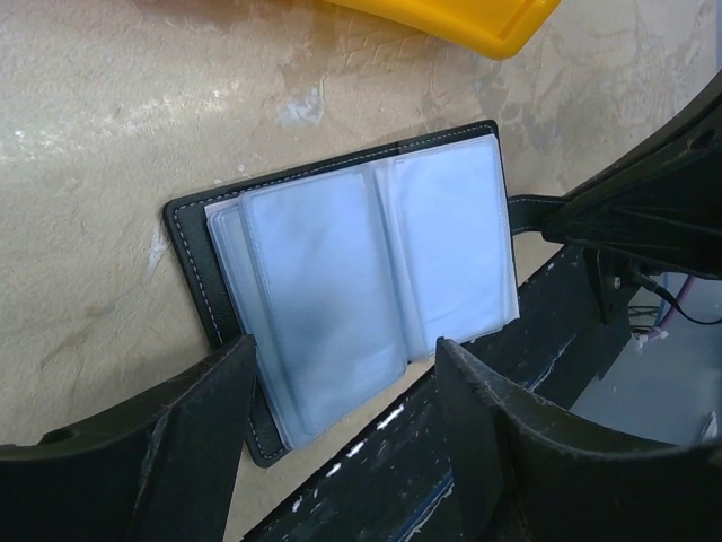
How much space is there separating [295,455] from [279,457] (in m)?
0.01

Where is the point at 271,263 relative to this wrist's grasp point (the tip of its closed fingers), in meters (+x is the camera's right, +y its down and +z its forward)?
(-0.026, -0.028, 0.005)

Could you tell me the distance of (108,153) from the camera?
12.9 centimetres

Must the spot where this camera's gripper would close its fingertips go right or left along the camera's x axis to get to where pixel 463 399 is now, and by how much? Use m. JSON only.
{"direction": "right", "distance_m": 0.032}

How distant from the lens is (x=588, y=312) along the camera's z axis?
1.083 ft

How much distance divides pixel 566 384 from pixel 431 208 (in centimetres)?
19.9

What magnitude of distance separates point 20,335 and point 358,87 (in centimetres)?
14.7

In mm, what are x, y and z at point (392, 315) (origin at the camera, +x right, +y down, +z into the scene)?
(10, 18, 190)

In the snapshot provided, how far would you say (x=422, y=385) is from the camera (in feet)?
0.74

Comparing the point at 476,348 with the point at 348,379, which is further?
the point at 476,348

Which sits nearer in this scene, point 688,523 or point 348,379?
point 688,523

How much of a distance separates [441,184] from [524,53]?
0.12 metres

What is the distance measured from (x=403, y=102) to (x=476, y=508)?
0.548ft

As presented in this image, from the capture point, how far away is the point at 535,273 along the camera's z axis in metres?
0.29

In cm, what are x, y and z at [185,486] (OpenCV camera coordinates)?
(-3.8, 4.4, 9.0)

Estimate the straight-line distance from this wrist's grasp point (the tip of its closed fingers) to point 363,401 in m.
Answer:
0.05

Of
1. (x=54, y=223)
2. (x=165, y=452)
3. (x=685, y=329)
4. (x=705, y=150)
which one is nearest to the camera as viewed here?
(x=165, y=452)

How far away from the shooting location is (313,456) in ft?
0.61

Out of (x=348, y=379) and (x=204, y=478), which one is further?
(x=348, y=379)

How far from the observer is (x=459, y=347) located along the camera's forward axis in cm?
13.2

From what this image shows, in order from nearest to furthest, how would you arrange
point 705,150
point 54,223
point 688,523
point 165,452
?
1. point 688,523
2. point 165,452
3. point 54,223
4. point 705,150

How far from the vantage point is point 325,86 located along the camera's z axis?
17.4cm

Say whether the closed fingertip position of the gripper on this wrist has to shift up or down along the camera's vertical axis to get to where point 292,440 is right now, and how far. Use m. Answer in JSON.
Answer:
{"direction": "down", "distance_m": 0.038}

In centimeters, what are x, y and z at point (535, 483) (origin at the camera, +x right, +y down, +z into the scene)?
(2.5, 3.1, 6.4)

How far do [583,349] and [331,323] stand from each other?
241mm

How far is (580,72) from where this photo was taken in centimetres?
30.1

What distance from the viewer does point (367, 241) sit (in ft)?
0.58
